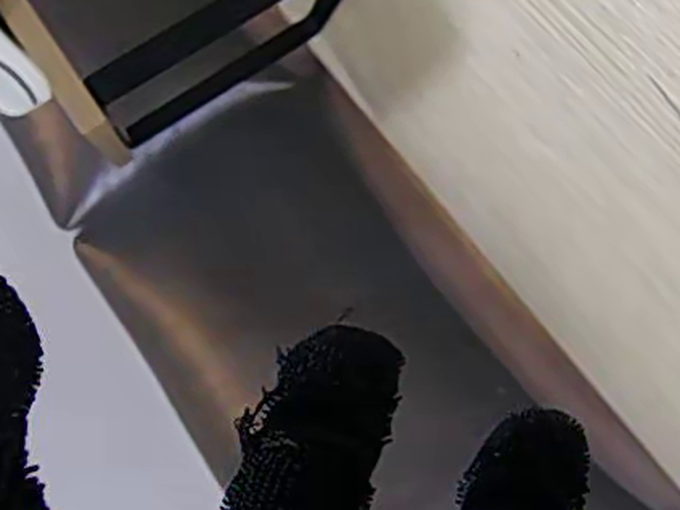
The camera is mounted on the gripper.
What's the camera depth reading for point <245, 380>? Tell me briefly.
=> Maybe 0.534 metres.
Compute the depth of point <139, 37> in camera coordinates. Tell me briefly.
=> About 0.669 metres.
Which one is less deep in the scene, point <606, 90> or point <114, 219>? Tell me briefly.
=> That's point <606, 90>.
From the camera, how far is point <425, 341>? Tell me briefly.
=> The depth is 0.536 metres.
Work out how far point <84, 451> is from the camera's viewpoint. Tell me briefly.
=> That's 0.524 metres.
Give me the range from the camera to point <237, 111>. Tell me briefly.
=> Looks like 0.601 metres.
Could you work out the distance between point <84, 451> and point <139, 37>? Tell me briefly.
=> Close to 0.313 metres.
